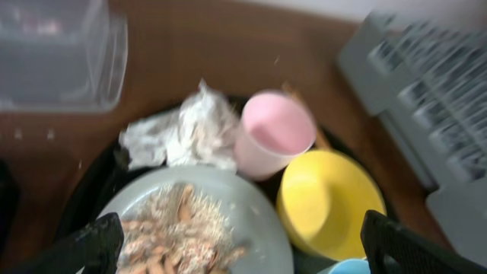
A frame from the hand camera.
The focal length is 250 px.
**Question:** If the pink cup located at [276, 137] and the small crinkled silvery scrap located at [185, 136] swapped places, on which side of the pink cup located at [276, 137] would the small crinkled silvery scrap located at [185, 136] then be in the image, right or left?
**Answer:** right

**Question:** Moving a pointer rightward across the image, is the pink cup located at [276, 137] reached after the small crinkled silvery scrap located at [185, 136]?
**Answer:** yes

